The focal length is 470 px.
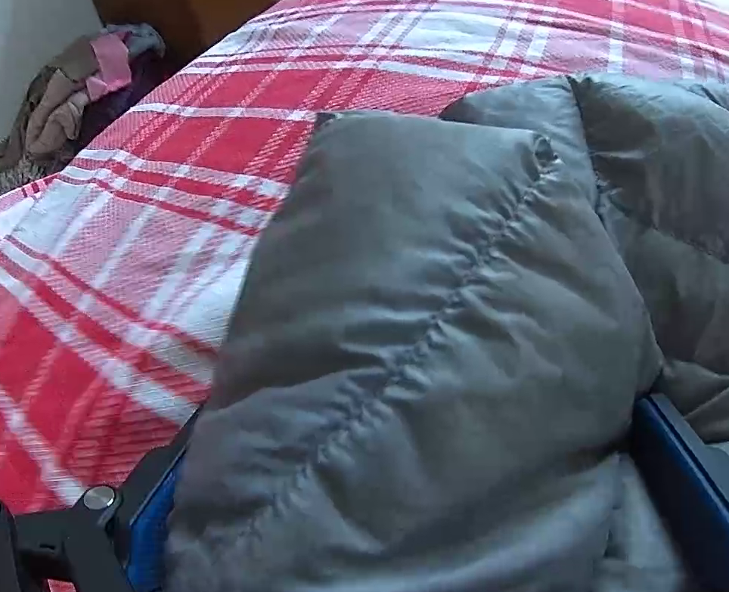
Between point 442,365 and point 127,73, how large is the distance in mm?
1367

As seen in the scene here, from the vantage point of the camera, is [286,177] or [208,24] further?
[208,24]

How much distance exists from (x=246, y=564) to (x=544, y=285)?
0.238 ft

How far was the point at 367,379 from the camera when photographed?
0.077 meters

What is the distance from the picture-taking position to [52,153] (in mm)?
1080

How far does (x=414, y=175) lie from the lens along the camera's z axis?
0.092m

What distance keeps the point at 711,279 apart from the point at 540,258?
5.2cm

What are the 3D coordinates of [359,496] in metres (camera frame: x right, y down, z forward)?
(-0.002, 0.032, 0.070)

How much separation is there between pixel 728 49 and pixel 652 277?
190mm

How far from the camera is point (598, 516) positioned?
0.232ft

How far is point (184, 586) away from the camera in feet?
0.226

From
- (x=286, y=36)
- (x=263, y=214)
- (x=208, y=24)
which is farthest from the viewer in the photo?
(x=208, y=24)

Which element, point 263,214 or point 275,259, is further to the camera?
point 263,214

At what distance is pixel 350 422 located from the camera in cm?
7.5

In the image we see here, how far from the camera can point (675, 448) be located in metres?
0.075

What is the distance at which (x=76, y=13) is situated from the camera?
112.4cm

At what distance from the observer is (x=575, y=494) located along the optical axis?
0.073m

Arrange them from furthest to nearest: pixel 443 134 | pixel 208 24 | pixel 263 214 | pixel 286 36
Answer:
pixel 208 24 → pixel 286 36 → pixel 263 214 → pixel 443 134

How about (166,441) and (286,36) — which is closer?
(166,441)

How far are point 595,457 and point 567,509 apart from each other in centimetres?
1.3

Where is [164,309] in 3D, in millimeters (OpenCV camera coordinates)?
(-67, 5, 146)

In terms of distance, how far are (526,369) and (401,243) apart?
0.106 feet

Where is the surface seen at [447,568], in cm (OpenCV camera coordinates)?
(1.2, 4.4, 6.5)
